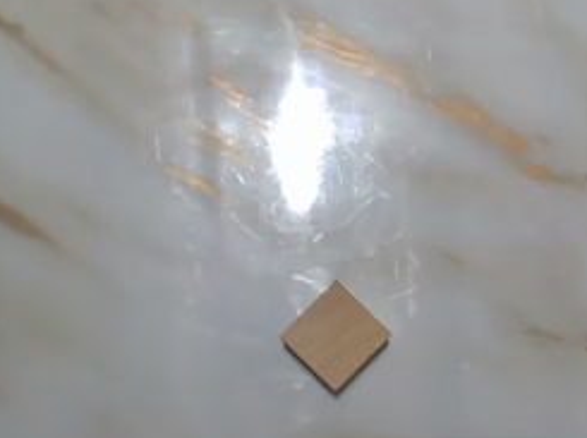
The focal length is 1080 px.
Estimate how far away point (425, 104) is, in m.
0.427
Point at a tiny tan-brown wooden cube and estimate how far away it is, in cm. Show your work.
Pixel: (336, 336)
Opposite edges: (307, 366), (364, 309)
Apparent size = sqrt((364 - 307)**2 + (366 - 309)**2) = 81 px
Physical size ~ 3.2 cm
Distance = focal length * physical size / apparent size = 1080 * 3.2 / 81 = 42.7 cm
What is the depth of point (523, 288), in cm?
42.9
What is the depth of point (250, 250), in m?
0.429
